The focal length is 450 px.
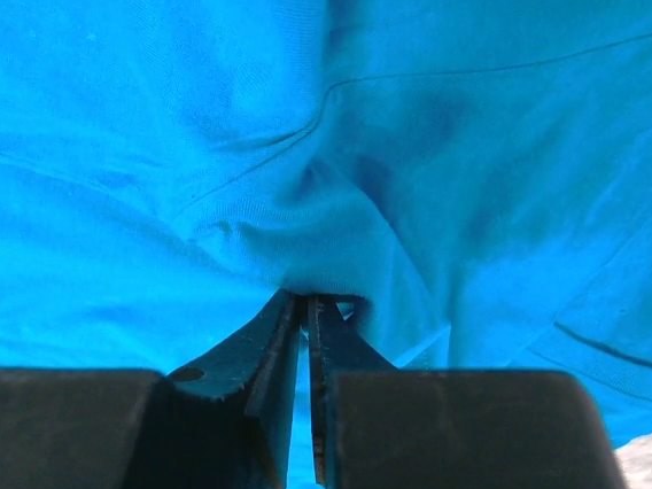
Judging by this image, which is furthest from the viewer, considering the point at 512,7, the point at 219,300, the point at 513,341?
the point at 513,341

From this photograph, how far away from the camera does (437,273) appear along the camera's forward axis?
16.2 cm

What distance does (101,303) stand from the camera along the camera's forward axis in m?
0.168

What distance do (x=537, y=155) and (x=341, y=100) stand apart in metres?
0.064

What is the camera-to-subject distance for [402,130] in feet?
0.439

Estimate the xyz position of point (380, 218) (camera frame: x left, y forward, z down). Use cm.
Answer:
(-1.7, 14.3, -0.8)

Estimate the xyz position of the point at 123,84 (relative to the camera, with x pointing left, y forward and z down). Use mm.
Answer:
(56, 122, -44)

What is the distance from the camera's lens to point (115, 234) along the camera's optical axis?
0.489ft

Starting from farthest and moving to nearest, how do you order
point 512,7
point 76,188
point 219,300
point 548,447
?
point 219,300, point 76,188, point 512,7, point 548,447

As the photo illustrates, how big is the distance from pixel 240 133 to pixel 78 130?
0.160 ft

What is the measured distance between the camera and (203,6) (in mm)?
109

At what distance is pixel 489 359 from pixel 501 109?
11.0 centimetres

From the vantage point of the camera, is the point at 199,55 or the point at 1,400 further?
the point at 199,55

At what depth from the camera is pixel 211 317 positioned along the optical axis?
170mm

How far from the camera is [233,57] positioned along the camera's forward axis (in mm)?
115

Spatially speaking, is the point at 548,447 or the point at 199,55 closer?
the point at 548,447

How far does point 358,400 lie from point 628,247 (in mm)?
171

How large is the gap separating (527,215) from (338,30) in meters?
0.088

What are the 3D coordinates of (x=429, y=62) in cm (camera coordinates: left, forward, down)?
(-2.9, 12.3, -5.0)

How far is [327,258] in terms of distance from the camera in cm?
14.0

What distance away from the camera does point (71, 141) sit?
0.133 metres

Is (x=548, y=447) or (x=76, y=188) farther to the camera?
(x=76, y=188)

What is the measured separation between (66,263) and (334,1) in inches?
4.84
